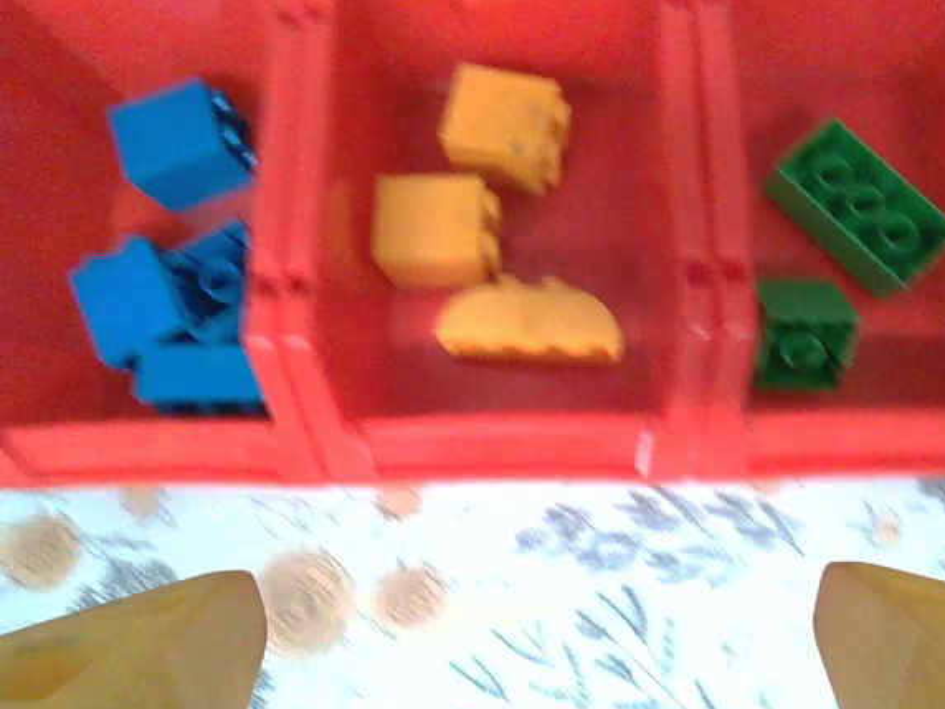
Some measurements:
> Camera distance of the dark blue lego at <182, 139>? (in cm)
24.2 centimetres.
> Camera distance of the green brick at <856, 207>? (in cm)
24.1 centimetres.
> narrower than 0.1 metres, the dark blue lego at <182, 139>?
Yep.
